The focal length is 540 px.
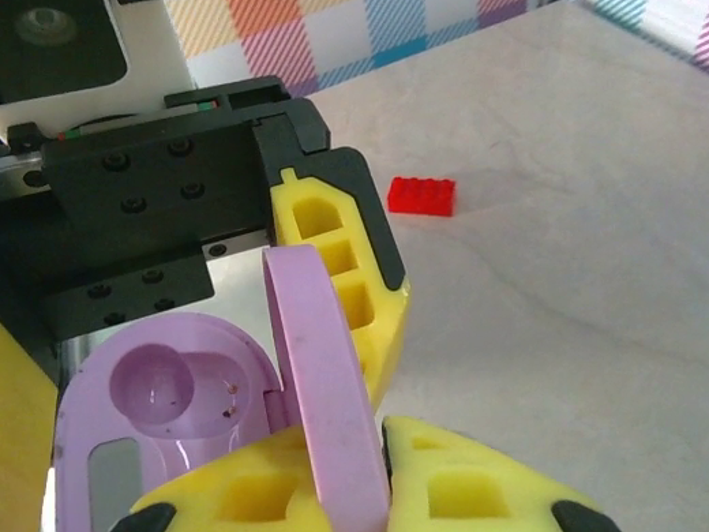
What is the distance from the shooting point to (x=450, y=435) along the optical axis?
8.2 centimetres

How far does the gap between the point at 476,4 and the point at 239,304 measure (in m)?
0.579

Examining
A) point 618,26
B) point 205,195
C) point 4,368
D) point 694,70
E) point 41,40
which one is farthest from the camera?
point 618,26

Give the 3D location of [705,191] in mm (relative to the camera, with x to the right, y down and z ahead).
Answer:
(322, -68, 485)

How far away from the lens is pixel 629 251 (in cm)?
45.8

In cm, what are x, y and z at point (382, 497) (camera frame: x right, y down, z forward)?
(0.3, 2.7, 6.4)

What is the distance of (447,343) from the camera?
433 mm

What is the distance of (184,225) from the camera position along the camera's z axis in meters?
0.157

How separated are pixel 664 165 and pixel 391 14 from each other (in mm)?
415

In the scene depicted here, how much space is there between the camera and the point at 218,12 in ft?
2.097

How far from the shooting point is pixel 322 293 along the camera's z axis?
78mm

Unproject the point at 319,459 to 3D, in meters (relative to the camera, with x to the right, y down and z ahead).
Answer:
(-0.004, 0.023, 0.066)

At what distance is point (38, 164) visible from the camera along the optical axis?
0.435 ft

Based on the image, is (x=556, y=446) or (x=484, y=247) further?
(x=484, y=247)

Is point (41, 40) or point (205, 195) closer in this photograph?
point (41, 40)

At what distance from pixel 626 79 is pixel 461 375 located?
1.400 ft

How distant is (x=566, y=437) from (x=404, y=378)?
0.121 m

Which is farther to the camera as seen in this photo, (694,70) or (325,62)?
(325,62)

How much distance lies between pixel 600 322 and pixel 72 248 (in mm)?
389

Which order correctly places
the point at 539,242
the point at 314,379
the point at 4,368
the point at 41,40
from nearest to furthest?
1. the point at 314,379
2. the point at 41,40
3. the point at 4,368
4. the point at 539,242

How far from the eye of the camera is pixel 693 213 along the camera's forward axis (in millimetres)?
472

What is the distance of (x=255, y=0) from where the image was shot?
0.647 meters
